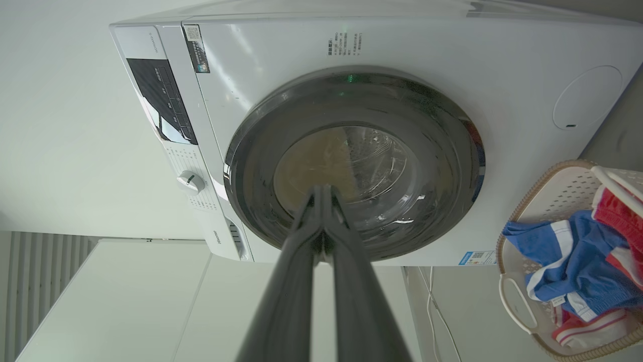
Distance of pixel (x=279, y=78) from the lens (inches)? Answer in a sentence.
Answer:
Pixel (x=279, y=78) has a depth from the camera of 14.7 inches.
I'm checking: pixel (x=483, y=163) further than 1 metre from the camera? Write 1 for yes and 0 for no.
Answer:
0
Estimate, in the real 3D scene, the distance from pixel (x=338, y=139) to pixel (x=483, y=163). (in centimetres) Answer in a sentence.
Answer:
The segment joining pixel (x=338, y=139) and pixel (x=483, y=163) has a length of 25.1 centimetres.
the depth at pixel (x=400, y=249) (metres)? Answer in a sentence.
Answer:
The z-distance from the camera to pixel (x=400, y=249) is 0.599 metres.
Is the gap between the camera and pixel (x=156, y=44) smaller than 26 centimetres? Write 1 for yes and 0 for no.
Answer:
0
